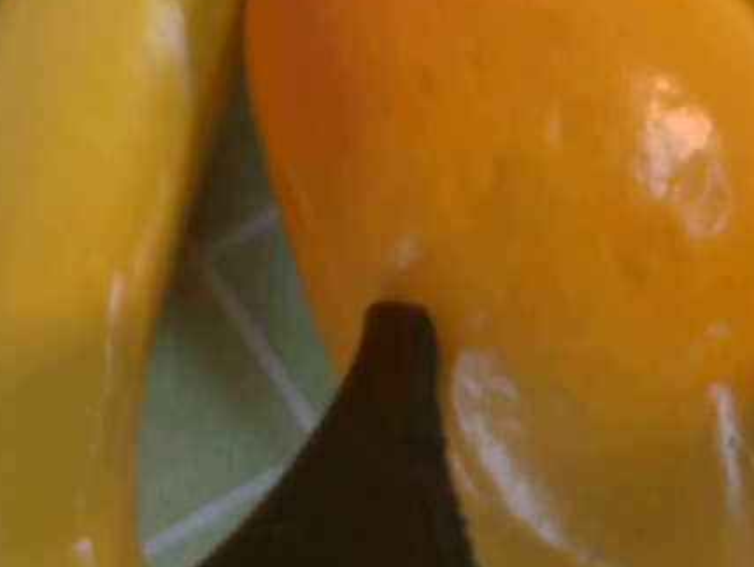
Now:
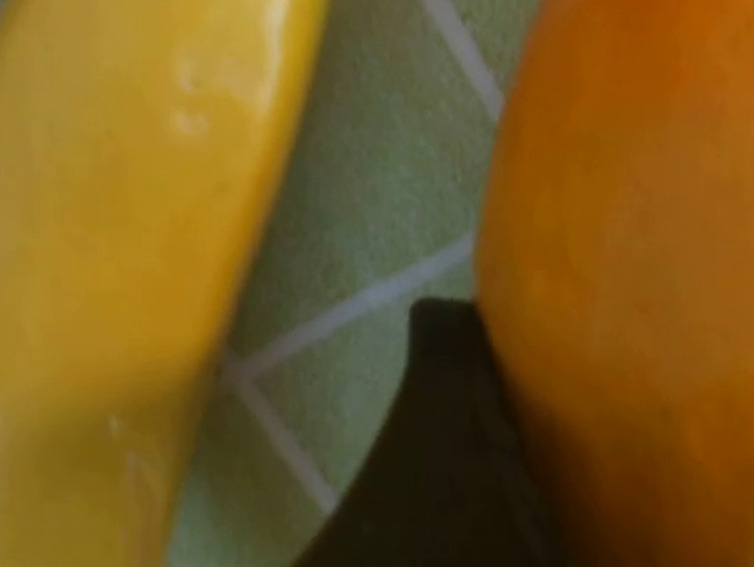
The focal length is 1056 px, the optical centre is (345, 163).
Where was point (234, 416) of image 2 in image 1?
[195, 295]
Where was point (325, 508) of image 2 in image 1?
[271, 375]
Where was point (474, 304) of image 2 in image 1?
on the gripper
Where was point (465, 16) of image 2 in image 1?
out of view
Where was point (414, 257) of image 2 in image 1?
hidden
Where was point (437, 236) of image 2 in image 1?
hidden
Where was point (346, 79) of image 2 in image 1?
hidden
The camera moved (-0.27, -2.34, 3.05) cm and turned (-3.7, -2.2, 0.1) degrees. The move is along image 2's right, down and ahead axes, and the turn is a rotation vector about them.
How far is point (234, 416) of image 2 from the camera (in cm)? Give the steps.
In image 1: (195, 295)
Lens distortion: small
Without the rotation = (195, 295) rotated by (3.7, 2.2, -0.1) degrees = (237, 226)
Disparity in y = 226 - 416 = -190 px
Pixels from centre = 226 - 163 = 63 px
Depth = (focal length × move down - pixels from centre × move ahead) / disparity = (1056 × (-2.34) - 63 × 3.05) / (-190) = (-2471.04 - 192.15) / (-190) = -2663.19 / (-190) = 14.0 cm
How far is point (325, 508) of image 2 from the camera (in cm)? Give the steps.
In image 1: (271, 375)
Lens distortion: small
Without the rotation = (271, 375) rotated by (3.7, 2.2, -0.1) degrees = (313, 305)
Disparity in y = 305 - 508 = -203 px
Pixels from centre = 305 - 163 = 142 px
Depth = (focal length × move down - pixels from centre × move ahead) / disparity = (1056 × (-2.34) - 142 × 3.05) / (-203) = (-2471.04 - 433.1) / (-203) = -2904.14 / (-203) = 14.3 cm
